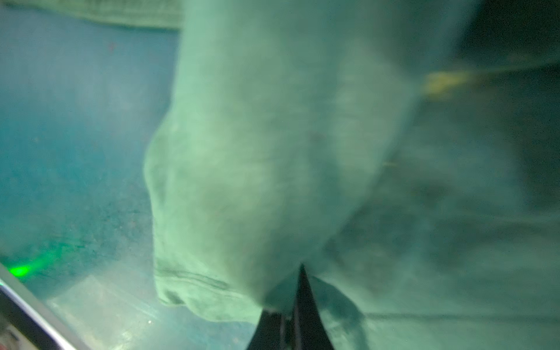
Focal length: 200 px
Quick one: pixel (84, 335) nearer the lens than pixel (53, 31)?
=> no
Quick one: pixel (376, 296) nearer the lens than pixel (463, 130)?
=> no
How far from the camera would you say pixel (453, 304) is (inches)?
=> 3.5
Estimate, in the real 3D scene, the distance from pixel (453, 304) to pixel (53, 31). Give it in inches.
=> 10.0
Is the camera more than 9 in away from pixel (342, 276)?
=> no
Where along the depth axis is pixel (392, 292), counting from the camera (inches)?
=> 3.7
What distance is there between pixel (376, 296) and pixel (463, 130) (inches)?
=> 3.1
